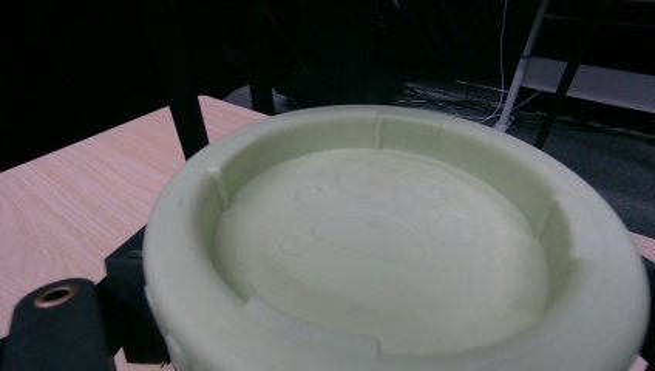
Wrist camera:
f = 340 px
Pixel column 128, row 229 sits 13 in from the camera.
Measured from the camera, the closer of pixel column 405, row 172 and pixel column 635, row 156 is pixel column 405, row 172.
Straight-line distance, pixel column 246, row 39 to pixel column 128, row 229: 55 in.
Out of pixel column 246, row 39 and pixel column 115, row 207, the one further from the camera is pixel column 246, row 39.
